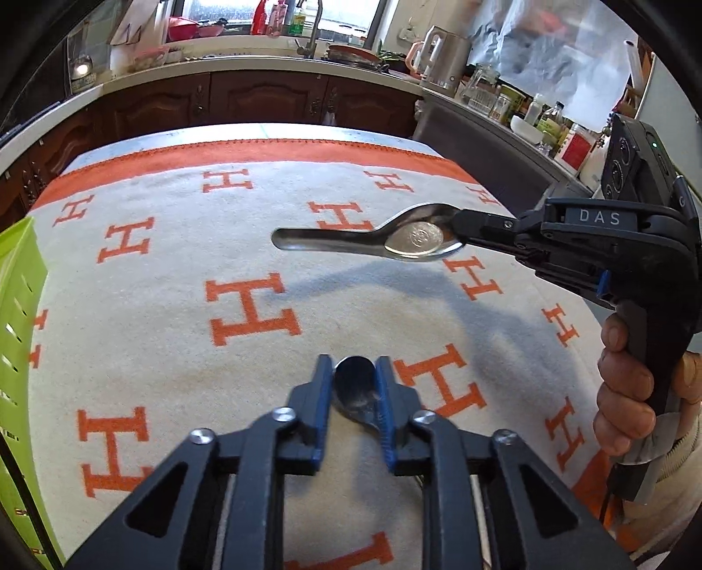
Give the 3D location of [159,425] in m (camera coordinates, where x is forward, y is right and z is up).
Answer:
(0.090, -0.086, -0.058)

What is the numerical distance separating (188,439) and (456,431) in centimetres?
8.0

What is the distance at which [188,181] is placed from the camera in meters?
0.206

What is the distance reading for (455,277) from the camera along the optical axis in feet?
0.672

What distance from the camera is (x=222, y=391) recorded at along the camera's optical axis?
0.362 ft

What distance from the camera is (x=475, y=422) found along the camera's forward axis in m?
0.129

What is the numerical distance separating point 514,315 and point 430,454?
180 millimetres

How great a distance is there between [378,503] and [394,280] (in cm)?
13.8

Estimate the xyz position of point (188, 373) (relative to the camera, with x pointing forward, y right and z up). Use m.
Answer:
(0.110, -0.078, -0.037)

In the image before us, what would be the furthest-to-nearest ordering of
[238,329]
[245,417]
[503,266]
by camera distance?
[503,266] > [238,329] > [245,417]

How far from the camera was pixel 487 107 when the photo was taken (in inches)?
25.82

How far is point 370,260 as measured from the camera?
0.191m

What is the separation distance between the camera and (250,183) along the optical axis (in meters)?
0.223

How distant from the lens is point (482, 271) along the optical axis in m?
0.221

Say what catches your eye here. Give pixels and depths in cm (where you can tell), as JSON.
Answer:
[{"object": "large steel soup spoon", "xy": [351, 239], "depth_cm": 15.0}, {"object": "small steel spoon", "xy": [356, 390], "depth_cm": 12.2}, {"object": "crowded kitchen counter", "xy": [263, 62]}, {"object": "lime-green slotted basket", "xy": [17, 316]}]

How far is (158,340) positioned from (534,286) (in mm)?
321

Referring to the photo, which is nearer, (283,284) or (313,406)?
(313,406)

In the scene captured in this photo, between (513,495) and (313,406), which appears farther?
(313,406)
